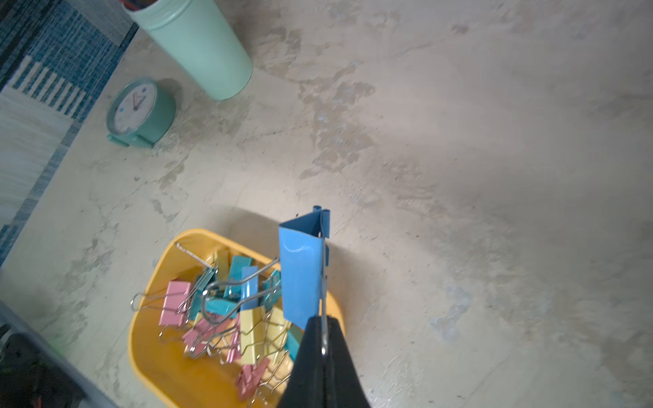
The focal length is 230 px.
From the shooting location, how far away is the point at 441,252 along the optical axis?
270 mm

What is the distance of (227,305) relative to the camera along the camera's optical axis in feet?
0.941

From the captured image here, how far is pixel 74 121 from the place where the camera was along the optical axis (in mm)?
561

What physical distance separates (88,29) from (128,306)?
0.624 metres

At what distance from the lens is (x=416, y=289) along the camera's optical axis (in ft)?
0.874

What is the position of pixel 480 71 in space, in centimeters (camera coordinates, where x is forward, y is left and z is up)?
(31.9, -22.0, 16.9)

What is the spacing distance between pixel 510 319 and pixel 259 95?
460mm

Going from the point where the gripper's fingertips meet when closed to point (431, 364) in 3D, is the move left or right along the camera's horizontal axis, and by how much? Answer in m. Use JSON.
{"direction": "right", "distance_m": 0.115}

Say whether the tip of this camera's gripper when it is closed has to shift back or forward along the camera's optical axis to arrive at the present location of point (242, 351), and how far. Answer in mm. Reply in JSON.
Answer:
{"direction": "forward", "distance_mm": 156}

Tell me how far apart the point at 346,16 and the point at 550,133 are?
35.6 centimetres

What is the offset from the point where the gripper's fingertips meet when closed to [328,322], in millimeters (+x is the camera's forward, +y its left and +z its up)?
(-6, -2, 7)

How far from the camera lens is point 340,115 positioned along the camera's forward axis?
359 millimetres

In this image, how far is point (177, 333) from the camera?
0.984 ft

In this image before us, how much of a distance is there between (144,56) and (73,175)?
0.294m

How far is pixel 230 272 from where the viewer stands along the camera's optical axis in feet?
0.990

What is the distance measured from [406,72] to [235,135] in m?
0.295

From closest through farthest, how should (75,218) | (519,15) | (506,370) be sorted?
(506,370) < (519,15) < (75,218)

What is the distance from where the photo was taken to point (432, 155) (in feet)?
0.999

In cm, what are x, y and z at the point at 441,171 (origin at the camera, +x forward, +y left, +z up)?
(29.6, -15.3, 3.6)

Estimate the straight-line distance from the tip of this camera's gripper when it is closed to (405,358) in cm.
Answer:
20.9

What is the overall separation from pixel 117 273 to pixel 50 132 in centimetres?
41.5

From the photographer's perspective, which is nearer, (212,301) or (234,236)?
(212,301)

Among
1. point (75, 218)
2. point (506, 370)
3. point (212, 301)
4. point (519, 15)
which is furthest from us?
point (75, 218)

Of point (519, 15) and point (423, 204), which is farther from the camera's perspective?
point (519, 15)

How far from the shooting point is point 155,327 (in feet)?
0.934

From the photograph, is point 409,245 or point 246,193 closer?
point 409,245

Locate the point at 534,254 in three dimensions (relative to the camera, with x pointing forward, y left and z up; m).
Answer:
(0.247, -0.229, -0.053)
